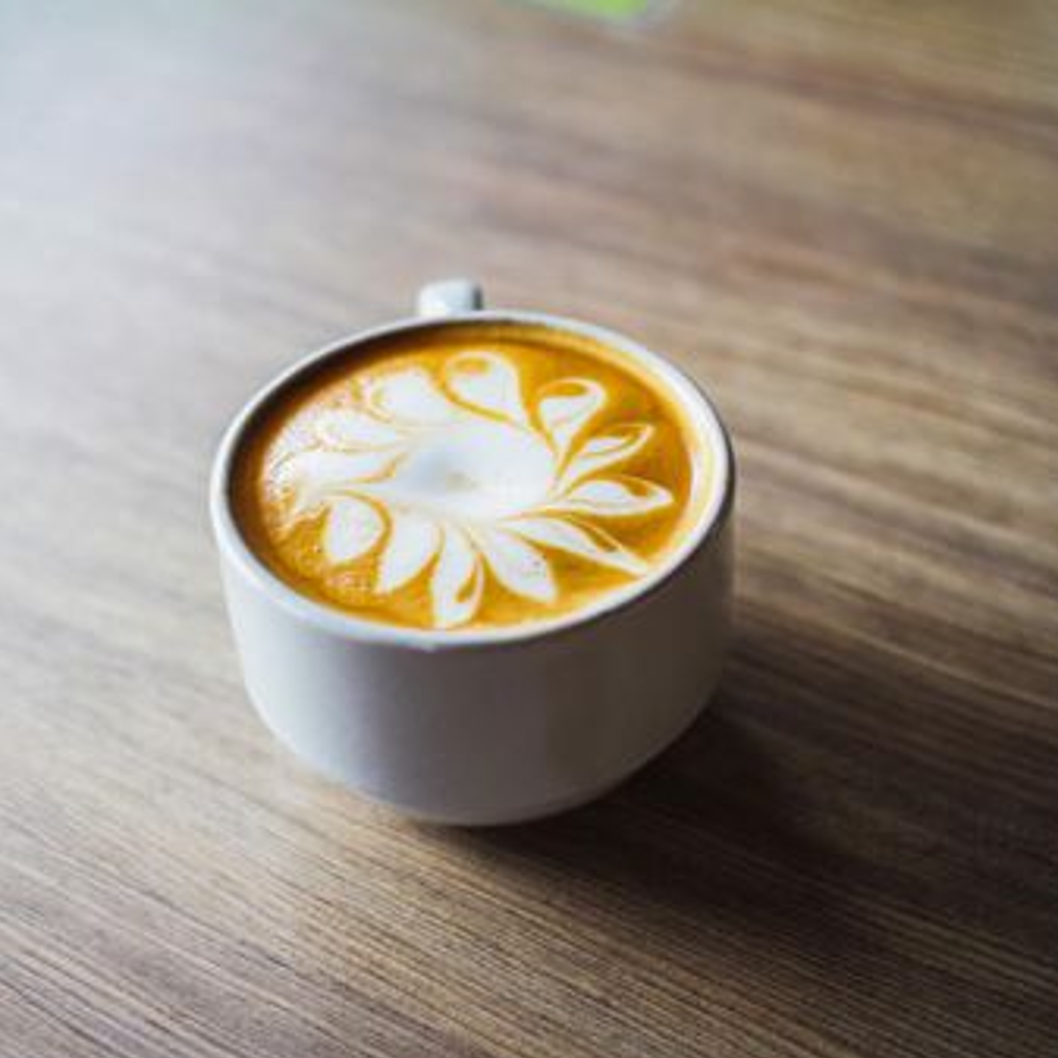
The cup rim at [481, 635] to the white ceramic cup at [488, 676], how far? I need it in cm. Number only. 0.8
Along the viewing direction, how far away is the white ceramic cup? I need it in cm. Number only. 48.8
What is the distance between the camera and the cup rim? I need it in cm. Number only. 48.5
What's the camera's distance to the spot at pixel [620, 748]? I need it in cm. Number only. 51.2
